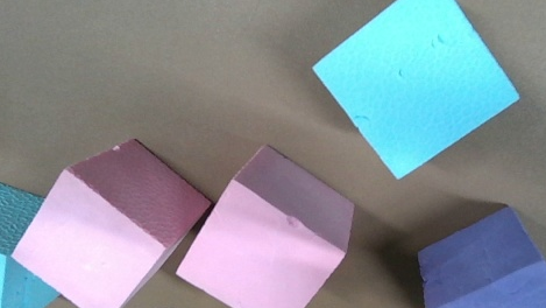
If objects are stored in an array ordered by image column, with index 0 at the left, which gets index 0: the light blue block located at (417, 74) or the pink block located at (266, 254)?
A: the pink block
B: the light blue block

A

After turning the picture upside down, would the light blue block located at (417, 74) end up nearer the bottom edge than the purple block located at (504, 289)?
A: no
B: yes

B

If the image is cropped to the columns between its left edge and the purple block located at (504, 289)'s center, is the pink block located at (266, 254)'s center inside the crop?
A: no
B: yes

B

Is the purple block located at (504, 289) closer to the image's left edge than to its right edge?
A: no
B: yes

A

